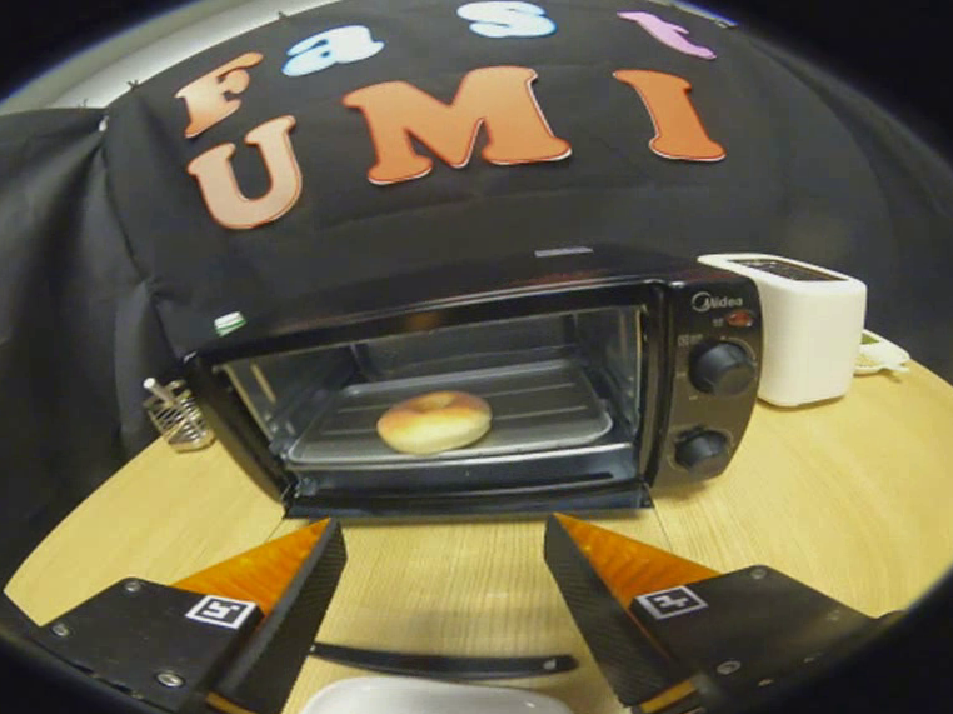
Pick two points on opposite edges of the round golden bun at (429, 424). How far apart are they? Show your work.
Actual size ≈ 7.8 cm
Opposite edges: (379, 437), (491, 409)
Size in pixels = √((491 - 379)² + (437 - 409)²) = 115 px
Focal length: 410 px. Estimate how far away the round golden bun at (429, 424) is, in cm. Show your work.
Depth = focal length × actual size / size in pixels = 410 × 7.8 / 115 = 27.8 cm
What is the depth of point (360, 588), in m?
0.256
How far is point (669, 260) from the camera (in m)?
0.241
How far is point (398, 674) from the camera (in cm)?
17.8
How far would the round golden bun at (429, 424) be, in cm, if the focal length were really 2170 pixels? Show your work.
Depth = focal length × actual size / size in pixels = 2170 × 7.8 / 115 = 147.2 cm
